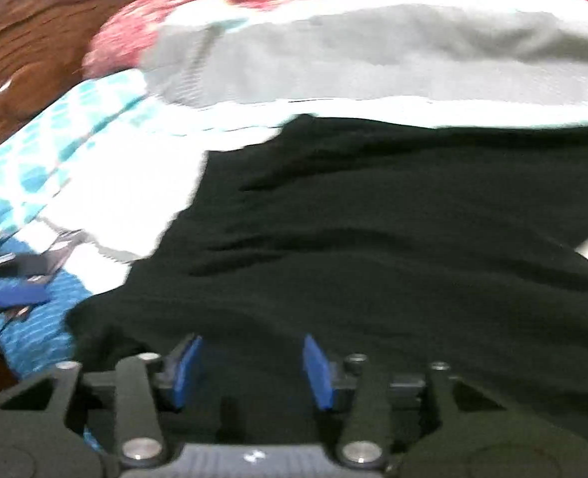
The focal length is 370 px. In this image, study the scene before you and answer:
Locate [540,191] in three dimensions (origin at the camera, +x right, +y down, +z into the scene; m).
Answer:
(0.187, -0.037, 0.237)

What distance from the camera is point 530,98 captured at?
0.390 metres

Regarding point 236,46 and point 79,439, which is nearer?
point 79,439

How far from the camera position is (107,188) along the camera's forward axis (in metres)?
0.539

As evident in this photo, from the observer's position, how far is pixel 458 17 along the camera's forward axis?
47.9cm

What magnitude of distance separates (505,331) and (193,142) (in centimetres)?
51.5

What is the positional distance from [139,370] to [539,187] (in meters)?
0.284

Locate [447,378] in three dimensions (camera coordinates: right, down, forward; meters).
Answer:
(0.039, 0.034, 0.083)

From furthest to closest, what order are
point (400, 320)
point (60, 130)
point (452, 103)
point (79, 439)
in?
point (60, 130), point (452, 103), point (400, 320), point (79, 439)

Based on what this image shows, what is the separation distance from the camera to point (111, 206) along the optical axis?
0.473 meters

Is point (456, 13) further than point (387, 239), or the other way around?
point (456, 13)

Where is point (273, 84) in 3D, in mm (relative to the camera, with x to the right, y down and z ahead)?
(-30, -274, 624)

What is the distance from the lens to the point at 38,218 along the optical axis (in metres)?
0.552

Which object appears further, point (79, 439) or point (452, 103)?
point (452, 103)

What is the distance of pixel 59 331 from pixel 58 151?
47.1cm

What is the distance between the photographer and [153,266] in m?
0.291

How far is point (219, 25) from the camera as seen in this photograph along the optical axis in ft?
2.377

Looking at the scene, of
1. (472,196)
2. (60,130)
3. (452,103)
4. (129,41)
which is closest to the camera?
(472,196)

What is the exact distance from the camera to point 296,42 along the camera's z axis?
0.642m

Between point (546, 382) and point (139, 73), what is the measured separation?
3.026ft

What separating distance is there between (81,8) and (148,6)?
0.860ft

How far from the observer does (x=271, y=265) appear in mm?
263

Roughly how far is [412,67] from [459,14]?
130 mm
